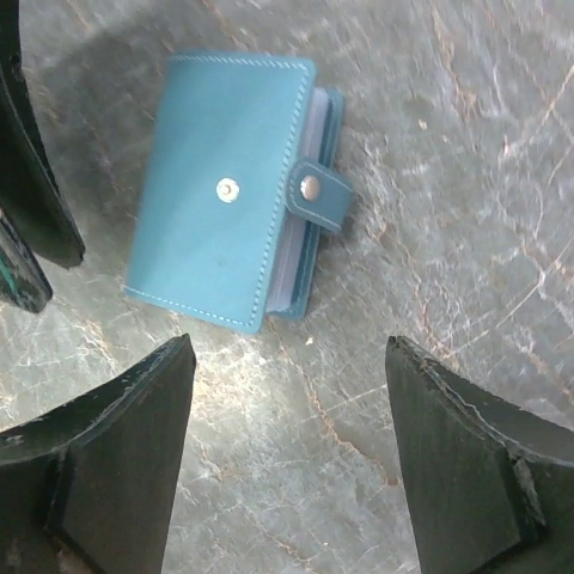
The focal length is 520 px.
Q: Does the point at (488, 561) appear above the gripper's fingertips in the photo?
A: no
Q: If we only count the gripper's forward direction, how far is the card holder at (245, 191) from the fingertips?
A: 7.3 centimeters
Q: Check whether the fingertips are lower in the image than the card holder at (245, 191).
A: yes
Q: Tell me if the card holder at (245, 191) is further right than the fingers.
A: no
